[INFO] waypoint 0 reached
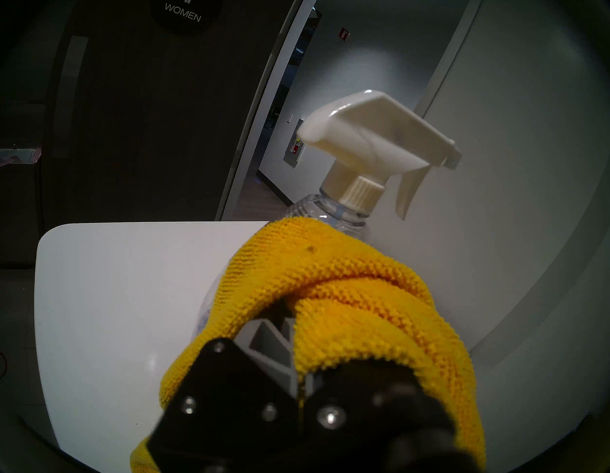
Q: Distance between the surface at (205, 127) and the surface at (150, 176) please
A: 0.355 meters
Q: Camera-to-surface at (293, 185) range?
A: 3.320 meters
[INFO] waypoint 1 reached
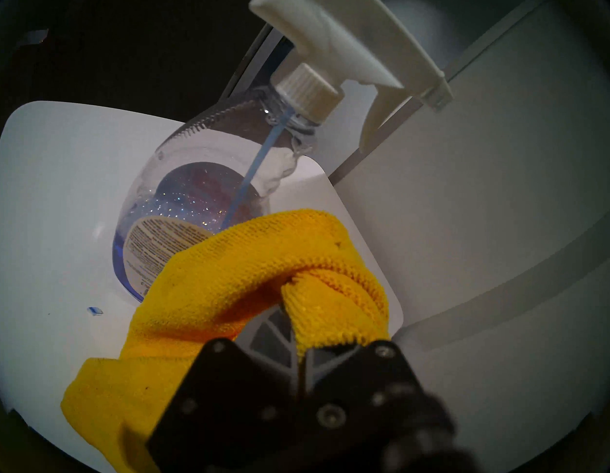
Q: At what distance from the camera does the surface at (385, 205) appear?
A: 0.593 meters
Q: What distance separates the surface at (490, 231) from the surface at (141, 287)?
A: 0.567 meters
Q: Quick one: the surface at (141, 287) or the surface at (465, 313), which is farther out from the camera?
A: The surface at (465, 313)
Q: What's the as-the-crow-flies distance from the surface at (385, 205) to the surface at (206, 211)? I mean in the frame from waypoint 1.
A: 0.534 meters
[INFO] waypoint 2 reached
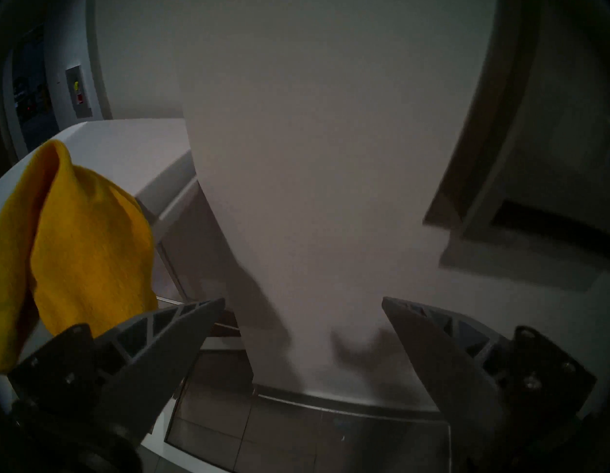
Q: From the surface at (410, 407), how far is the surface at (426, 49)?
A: 0.998 meters
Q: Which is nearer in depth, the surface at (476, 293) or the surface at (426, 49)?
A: The surface at (426, 49)
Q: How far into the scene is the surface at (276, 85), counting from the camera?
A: 0.204 meters
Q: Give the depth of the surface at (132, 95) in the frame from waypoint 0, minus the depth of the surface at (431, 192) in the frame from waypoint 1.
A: 0.289 meters
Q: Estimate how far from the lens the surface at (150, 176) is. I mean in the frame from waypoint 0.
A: 1.061 meters
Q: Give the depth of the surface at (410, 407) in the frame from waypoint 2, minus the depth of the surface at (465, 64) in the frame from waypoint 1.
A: 0.297 meters
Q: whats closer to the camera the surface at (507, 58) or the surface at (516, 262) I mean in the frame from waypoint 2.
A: The surface at (507, 58)
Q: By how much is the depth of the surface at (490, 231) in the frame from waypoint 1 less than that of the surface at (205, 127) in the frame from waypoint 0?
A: 0.662 meters
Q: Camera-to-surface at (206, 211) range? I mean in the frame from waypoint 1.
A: 0.133 meters
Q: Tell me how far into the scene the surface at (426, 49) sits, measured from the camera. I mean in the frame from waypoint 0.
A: 1.893 meters
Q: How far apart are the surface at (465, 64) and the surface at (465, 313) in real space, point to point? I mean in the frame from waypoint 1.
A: 0.552 meters
